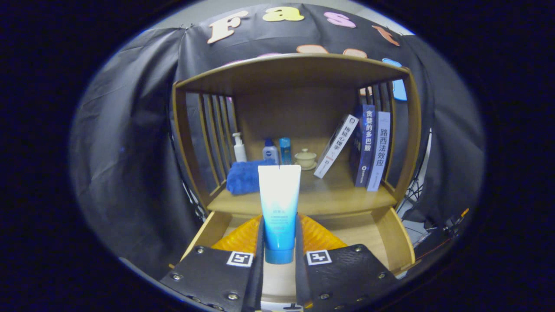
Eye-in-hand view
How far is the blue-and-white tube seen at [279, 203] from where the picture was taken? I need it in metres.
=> 0.120 metres or so.
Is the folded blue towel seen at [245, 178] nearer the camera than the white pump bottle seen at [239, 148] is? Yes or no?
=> Yes.
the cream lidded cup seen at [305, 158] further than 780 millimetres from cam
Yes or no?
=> No.
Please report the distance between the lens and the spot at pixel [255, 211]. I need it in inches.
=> 13.1 inches, roughly.
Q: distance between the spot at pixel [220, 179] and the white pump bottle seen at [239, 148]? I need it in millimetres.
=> Roughly 166 millimetres in a straight line.
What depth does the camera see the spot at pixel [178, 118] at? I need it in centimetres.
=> 25.4 centimetres.
